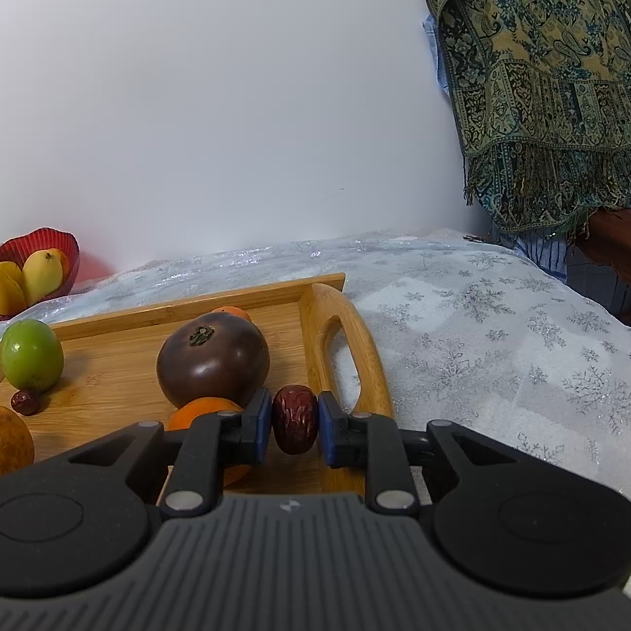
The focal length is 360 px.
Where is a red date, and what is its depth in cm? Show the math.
Location: (294, 419)
Edges: (295, 384), (295, 455)
Span in pixels = 455 - 384 = 71 px
True span: about 2.7 cm
Distance = focal length * true span / span in pixels = 360 * 2.7 / 71 = 13.7 cm
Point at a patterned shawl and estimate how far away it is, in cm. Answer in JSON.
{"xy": [553, 112], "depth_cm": 43.2}
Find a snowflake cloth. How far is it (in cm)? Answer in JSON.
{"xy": [514, 340], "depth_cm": 23.3}
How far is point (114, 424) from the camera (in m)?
0.204
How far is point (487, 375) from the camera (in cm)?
20.5
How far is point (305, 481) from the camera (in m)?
0.154
